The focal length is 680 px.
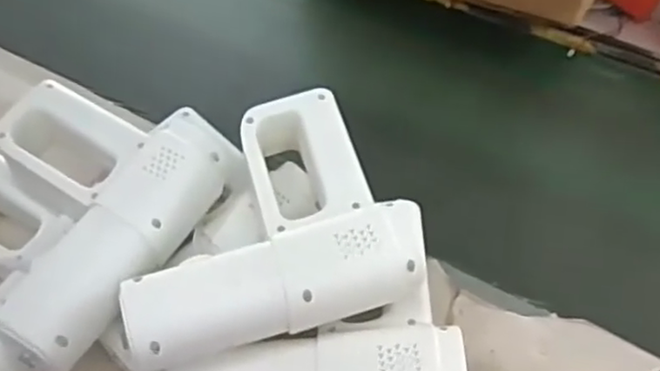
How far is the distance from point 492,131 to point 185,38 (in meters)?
0.405

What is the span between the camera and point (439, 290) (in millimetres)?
570

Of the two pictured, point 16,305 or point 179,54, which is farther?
point 179,54

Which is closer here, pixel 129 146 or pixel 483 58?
pixel 129 146

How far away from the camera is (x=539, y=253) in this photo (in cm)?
88.0

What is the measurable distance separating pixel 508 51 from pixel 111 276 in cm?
60.1

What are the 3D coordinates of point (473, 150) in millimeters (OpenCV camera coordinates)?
(183, -45, 882)

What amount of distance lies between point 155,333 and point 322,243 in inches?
4.98

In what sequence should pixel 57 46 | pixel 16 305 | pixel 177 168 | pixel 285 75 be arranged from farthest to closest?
pixel 285 75 > pixel 57 46 > pixel 177 168 > pixel 16 305

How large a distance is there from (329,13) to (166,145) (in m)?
0.448

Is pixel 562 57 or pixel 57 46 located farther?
pixel 562 57

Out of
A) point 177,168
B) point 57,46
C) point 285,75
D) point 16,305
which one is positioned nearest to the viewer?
point 16,305

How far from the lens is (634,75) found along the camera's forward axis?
843mm

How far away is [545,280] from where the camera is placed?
0.878 meters

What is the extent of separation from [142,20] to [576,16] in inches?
20.30

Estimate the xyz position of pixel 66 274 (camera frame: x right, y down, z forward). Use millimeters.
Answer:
(-182, 62, 458)

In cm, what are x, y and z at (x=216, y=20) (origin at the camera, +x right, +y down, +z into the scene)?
(-14.6, -21.2, 87.4)

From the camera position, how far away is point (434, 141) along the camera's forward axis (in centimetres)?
87.7

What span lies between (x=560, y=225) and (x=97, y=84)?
59.1 cm

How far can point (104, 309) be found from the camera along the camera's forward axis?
0.459 metres

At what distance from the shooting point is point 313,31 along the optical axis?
2.922 ft

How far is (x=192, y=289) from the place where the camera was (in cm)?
43.5

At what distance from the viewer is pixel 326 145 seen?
20.90 inches
